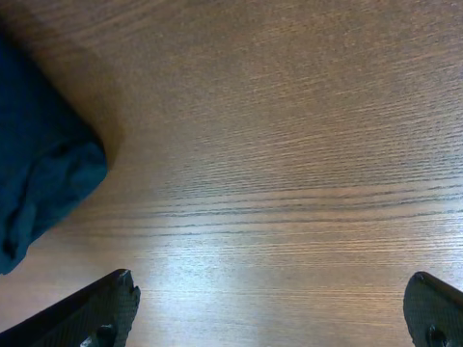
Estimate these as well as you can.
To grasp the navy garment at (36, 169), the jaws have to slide left.
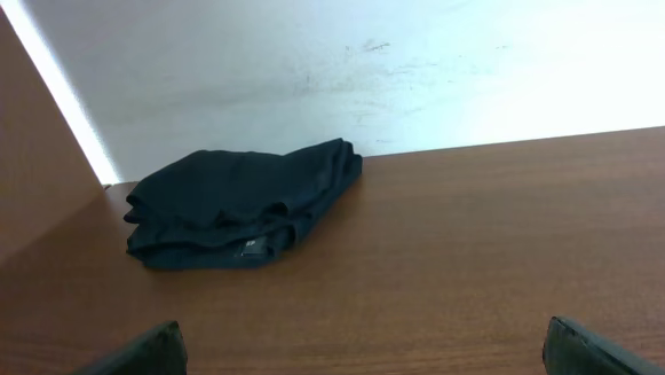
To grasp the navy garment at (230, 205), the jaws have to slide left.
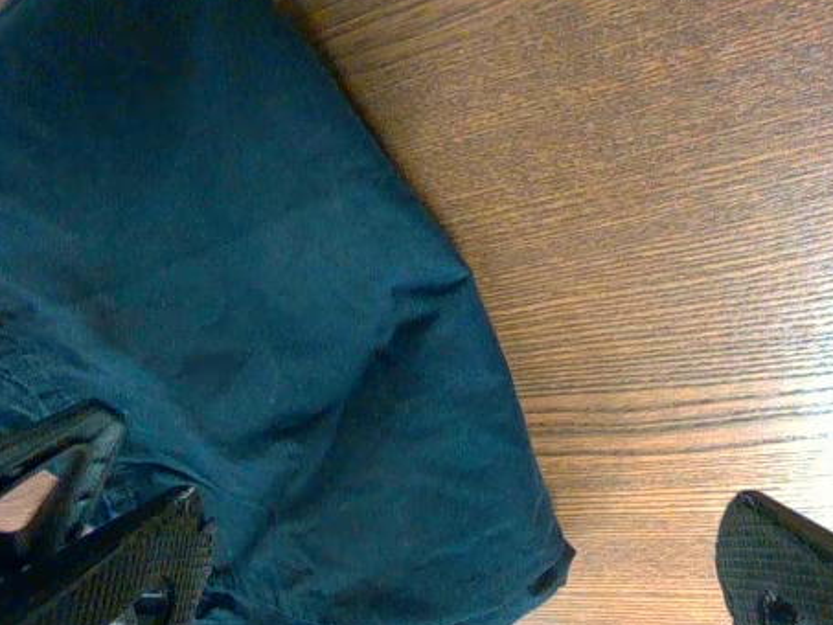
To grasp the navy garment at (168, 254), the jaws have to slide left.
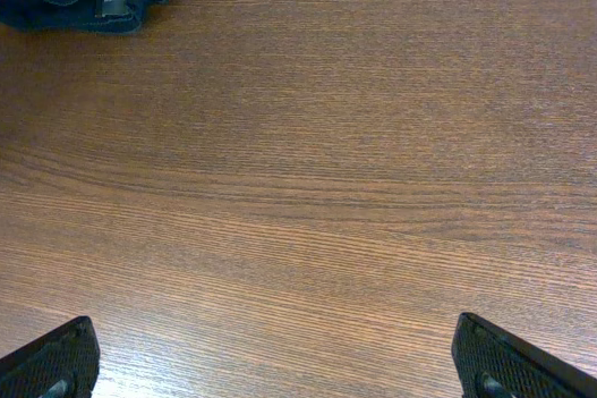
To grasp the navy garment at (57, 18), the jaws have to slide left.
